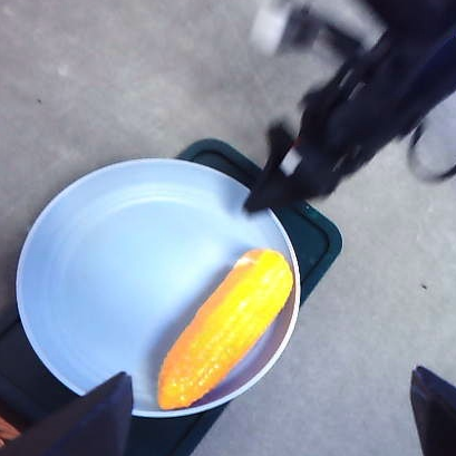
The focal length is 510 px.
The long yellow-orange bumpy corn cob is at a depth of 359 mm.
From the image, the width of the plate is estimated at 198 mm.
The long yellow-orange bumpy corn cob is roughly 45 mm across.
